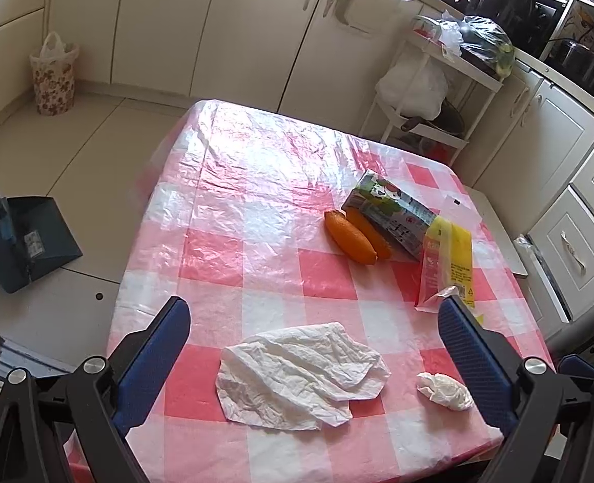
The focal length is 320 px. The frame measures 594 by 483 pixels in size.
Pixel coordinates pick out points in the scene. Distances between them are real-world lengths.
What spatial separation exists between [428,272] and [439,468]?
7.80 inches

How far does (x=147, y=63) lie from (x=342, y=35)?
2.512 feet

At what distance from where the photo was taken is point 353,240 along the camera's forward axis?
0.324m

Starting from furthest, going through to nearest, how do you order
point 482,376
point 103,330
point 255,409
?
point 103,330, point 255,409, point 482,376

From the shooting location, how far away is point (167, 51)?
0.974 metres

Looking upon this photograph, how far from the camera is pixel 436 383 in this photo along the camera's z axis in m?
0.236

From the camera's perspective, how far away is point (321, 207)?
0.374m

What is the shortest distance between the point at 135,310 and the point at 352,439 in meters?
0.187

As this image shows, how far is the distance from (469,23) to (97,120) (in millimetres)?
1440

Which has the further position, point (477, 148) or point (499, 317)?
point (477, 148)

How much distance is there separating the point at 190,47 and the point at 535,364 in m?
1.275

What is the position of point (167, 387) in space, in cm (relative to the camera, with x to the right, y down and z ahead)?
(-8.8, 10.1, 18.5)

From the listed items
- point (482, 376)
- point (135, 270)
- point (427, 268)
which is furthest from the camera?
point (427, 268)

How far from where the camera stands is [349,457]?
0.188 meters

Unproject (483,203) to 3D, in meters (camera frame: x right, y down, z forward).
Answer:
(0.629, -0.118, 0.927)

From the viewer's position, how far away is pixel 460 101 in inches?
44.81

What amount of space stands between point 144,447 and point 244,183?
28.6 cm

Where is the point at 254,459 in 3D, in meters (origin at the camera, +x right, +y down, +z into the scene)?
(-0.029, 0.145, 0.172)

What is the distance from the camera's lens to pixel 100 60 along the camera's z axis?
0.948 m

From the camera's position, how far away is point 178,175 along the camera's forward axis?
0.325m

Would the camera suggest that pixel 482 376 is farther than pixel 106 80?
No

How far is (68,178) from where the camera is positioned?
76.5 cm

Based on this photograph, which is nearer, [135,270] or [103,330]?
[135,270]
